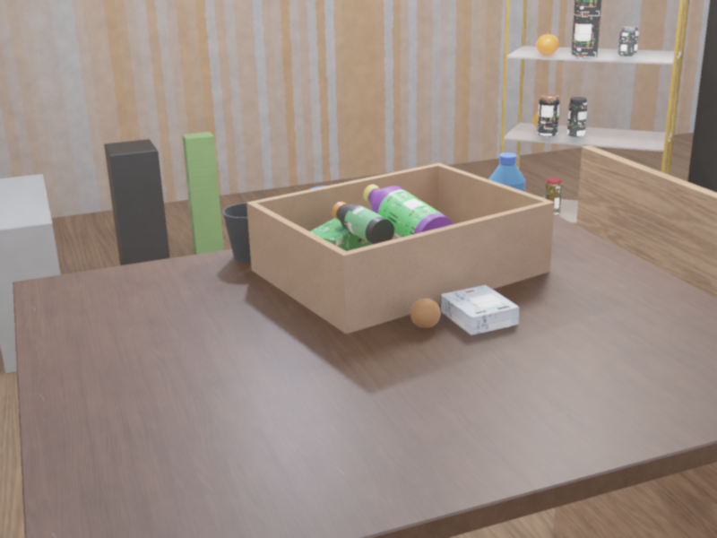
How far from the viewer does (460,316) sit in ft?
4.129

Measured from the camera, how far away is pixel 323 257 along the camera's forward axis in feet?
4.121

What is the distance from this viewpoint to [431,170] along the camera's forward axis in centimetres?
162.1

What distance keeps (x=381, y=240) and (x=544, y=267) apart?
0.287 metres

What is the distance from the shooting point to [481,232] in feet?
4.387

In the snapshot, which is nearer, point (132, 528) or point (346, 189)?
point (132, 528)

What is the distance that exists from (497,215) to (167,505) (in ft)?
2.274

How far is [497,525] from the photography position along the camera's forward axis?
7.179 ft

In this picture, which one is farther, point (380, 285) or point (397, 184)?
point (397, 184)

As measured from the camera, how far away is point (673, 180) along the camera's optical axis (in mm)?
1559

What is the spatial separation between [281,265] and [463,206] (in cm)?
39.0

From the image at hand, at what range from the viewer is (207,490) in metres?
0.917

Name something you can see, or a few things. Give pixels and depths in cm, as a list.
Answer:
- ball (425,313): 123.7 cm

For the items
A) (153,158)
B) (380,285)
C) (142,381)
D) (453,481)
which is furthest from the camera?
(153,158)

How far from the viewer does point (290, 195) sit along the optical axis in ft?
4.823

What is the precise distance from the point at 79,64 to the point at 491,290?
11.738 feet

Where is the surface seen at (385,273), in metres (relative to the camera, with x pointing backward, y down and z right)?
(-1.257, 0.006, 0.039)

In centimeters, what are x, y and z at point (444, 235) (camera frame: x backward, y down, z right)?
(-129.6, -5.0, 12.7)
